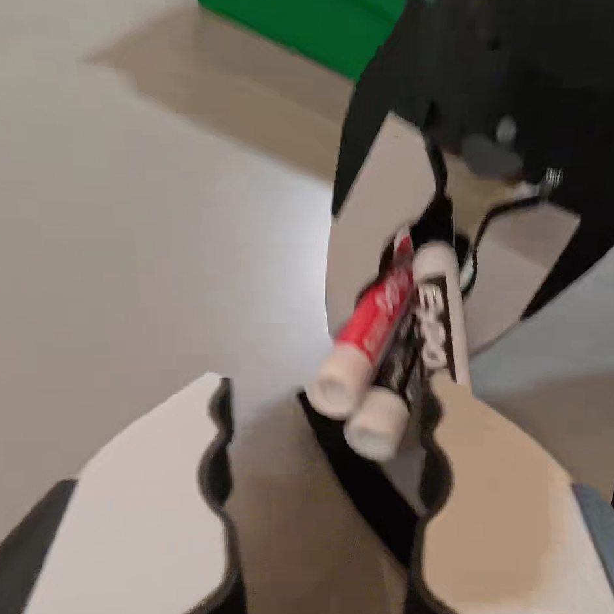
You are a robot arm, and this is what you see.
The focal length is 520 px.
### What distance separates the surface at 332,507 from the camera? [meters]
approx. 0.202 meters

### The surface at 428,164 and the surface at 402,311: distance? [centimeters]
approx. 5.4 centimeters

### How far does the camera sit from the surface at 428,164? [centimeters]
approx. 18.7 centimeters

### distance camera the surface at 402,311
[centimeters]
approx. 21.0 centimeters

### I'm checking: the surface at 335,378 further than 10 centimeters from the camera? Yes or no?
yes

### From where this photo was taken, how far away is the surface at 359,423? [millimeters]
approx. 168 millimeters

